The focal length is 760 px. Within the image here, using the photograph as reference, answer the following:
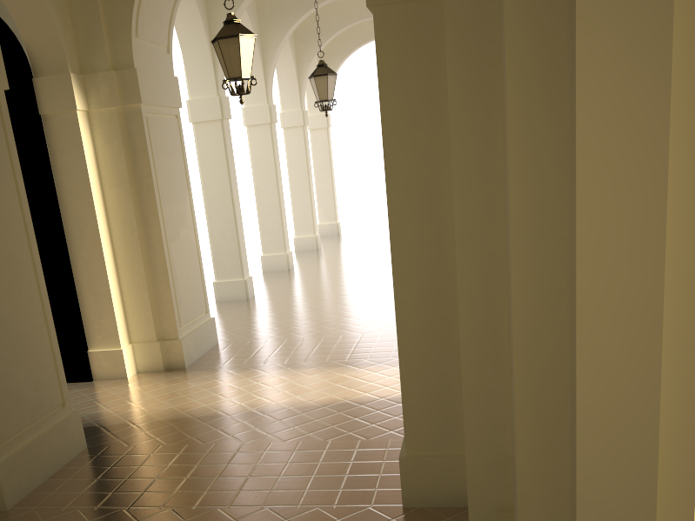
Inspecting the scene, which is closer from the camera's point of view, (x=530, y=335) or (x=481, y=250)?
(x=530, y=335)

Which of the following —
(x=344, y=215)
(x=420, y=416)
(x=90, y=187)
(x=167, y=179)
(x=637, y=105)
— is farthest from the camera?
(x=344, y=215)

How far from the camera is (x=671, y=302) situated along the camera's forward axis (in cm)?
360

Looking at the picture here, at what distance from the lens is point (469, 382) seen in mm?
4572

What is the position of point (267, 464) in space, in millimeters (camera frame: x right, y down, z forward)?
(-743, 1885, 6880)

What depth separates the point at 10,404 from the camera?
6.69 metres

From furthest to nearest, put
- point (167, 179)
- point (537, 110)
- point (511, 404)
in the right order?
point (167, 179), point (511, 404), point (537, 110)

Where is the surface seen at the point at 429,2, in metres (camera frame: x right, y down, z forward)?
(0.52, -1.62, 5.28)

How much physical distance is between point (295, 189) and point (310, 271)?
4878 millimetres

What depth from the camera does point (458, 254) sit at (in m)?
4.47

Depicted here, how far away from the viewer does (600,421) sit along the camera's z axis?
11.1ft

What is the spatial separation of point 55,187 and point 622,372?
28.5ft

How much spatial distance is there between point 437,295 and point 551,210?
1.99m

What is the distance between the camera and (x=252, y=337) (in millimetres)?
12319

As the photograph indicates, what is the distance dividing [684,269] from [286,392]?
6.19 m

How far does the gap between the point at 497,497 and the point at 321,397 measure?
4320mm

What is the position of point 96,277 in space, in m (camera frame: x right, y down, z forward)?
(-3.42, 0.22, 10.36)

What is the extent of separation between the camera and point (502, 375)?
4537mm

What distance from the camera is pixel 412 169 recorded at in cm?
544

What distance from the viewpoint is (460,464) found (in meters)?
5.64

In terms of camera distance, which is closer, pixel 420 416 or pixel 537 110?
pixel 537 110

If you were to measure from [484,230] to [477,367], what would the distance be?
0.80 m

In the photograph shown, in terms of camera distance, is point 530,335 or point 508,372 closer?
point 530,335
